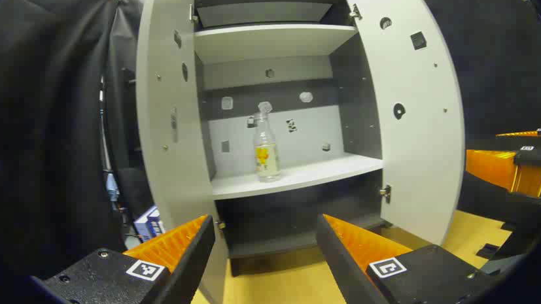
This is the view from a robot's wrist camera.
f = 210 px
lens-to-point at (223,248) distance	0.465 m.
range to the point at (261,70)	0.703 m.
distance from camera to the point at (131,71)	0.658 m.
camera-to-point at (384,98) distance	0.449 m.
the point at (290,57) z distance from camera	0.708 m.
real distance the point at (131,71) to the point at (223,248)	0.806 m.
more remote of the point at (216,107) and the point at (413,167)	The point at (216,107).
